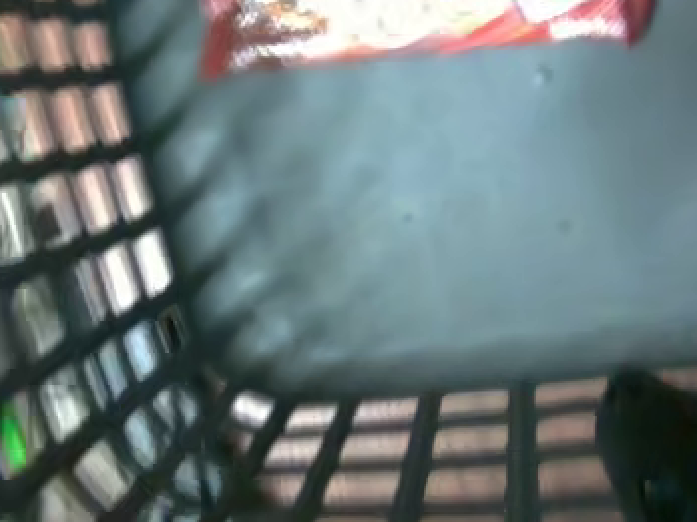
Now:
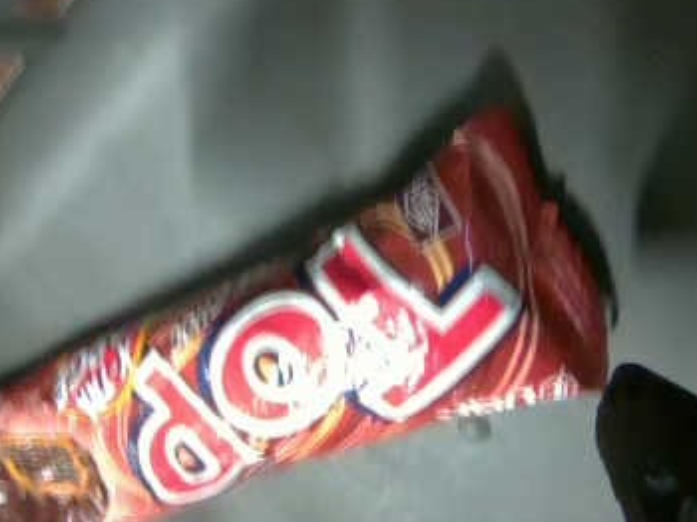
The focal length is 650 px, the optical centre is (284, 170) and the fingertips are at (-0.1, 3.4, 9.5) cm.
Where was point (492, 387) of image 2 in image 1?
[587, 14]
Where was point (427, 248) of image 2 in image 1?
out of view
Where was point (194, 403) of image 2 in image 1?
out of view
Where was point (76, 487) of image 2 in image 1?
[312, 21]
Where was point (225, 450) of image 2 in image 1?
[430, 13]
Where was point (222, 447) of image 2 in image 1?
[429, 11]
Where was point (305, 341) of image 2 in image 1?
out of view
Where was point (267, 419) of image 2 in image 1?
out of view
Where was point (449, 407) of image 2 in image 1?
[559, 23]
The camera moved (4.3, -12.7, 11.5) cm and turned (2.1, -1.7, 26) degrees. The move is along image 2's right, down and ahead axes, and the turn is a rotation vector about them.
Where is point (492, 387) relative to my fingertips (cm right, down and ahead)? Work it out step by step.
Match in image 1: (587, 14)
Lens distortion: small
Without the rotation = (587, 14) rotated by (-2.1, 1.7, -26) degrees = (512, -84)
Parallax in y = -84 − 387 = -471 px
Pixels from centre = -84 − 170 = -254 px
Depth = (focal length × move down − pixels from centre × move ahead) / parallax = (650 × (-12.7) − (-254) × 11.5) / (-471) = (-8255 − (-2921)) / (-471) = -5334 / (-471) = 11.3 cm
Right of the camera = (x − centre x) × depth / focal length = (492 − 284) × 11.3 / 650 = 3.6 cm
Down from the camera = (y − centre y) × depth / focal length = (387 − 170) × 11.3 / 650 = 3.8 cm
From the fingertips = (right, down, depth) − fingertips = (3.6, 3.8, 11.3) − (-0.1, 3.4, 9.5) = (3.7, 0.4, 1.8) cm
Between the fingers? maybe
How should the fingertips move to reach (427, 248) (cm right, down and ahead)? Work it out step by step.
Match in image 1: out of view, so can't triangulate
Depth ≈ 10.8 cm
Right of the camera = (x − centre x) × depth / focal length = (427 − 284) × 10.8 / 650 = 2.4 cm
Down from the camera = (y − centre y) × depth / focal length = (248 − 170) × 10.8 / 650 = 1.3 cm
From the fingertips = (right, down, depth) − fingertips = (2.4, 1.3, 10.8) − (-0.1, 3.4, 9.5) = (2.5, -2.1, 1.3) cm
Between the fingers? no
